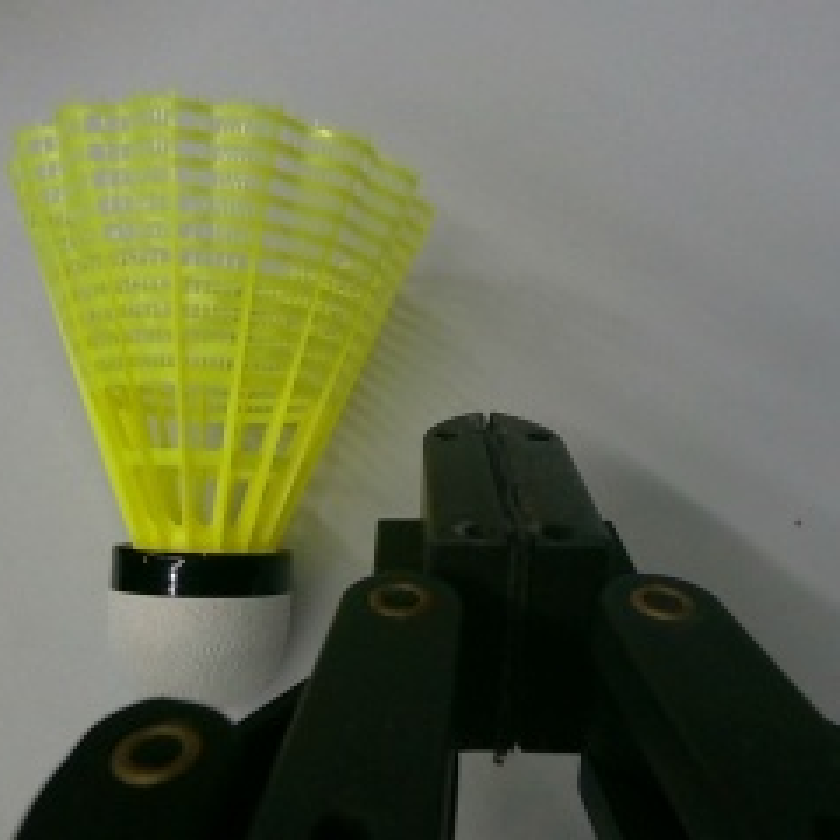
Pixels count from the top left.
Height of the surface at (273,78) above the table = 0.0 centimeters
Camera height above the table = 11.9 centimeters
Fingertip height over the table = 1.5 centimeters
